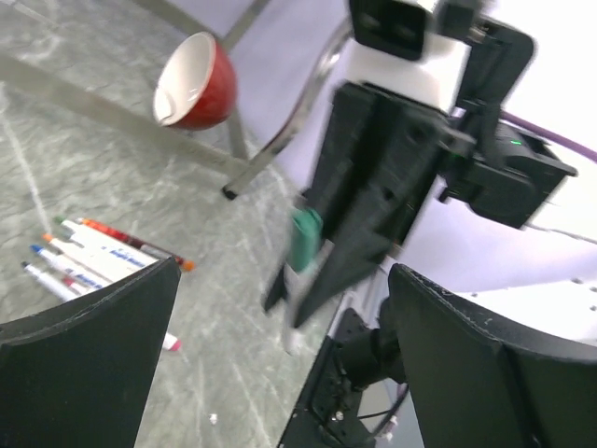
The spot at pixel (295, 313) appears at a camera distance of 17.8 cm.
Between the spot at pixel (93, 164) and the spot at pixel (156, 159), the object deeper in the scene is the spot at pixel (156, 159).
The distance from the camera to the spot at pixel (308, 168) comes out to 71.2 cm.
